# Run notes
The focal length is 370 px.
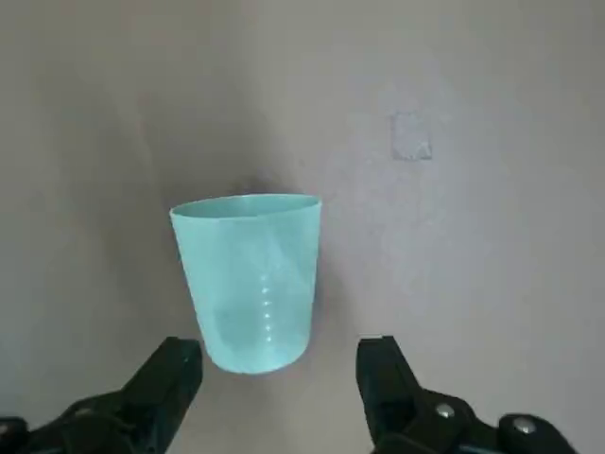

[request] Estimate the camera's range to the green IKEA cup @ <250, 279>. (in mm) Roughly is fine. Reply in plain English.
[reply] I'd estimate 159mm.
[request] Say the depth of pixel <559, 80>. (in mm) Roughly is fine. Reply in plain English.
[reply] That's 218mm.
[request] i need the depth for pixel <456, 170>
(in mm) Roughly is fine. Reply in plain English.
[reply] Its depth is about 223mm.
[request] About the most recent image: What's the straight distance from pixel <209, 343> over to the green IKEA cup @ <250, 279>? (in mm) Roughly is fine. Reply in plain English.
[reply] Looks like 46mm.
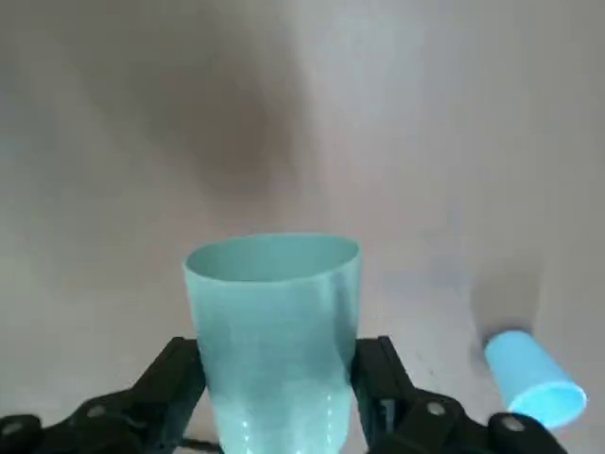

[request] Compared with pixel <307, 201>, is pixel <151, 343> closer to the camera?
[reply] No.
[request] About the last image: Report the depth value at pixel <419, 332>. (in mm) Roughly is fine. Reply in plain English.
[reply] Maybe 430mm.
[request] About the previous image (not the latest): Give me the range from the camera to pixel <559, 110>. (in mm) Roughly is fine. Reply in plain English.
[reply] 220mm or so.
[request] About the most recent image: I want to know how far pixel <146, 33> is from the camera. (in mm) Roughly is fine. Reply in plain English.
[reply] Looks like 270mm.
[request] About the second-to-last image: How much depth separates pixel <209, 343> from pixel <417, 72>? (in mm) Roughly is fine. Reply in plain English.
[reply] Just about 38mm.
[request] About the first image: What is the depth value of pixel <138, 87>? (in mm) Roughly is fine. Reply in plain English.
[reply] 215mm from the camera.
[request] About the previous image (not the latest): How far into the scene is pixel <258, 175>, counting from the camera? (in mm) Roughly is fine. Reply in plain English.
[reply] Roughly 222mm from the viewpoint.
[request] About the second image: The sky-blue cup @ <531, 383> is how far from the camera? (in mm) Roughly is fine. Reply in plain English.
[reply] Roughly 361mm from the viewpoint.
